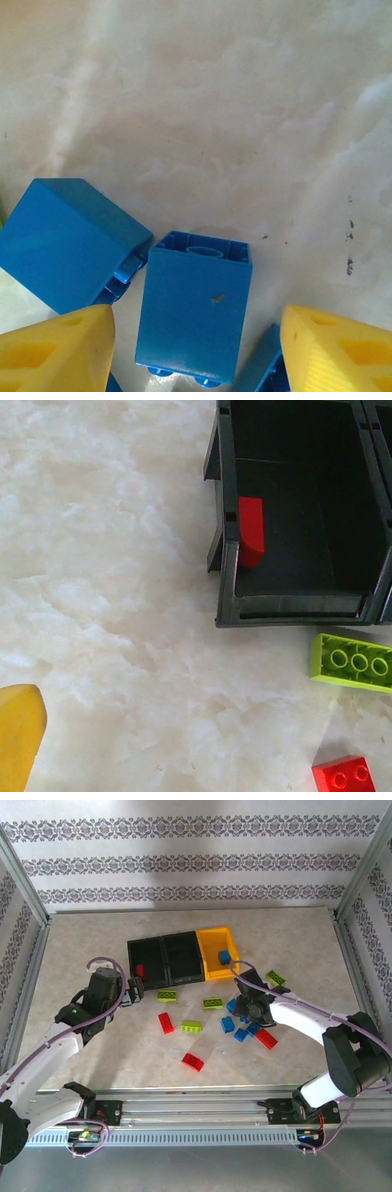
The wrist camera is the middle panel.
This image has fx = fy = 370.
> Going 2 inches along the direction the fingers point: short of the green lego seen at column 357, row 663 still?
yes
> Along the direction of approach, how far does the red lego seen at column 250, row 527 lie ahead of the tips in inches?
7.8 inches
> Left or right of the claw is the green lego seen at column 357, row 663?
right
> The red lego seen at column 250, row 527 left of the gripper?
no
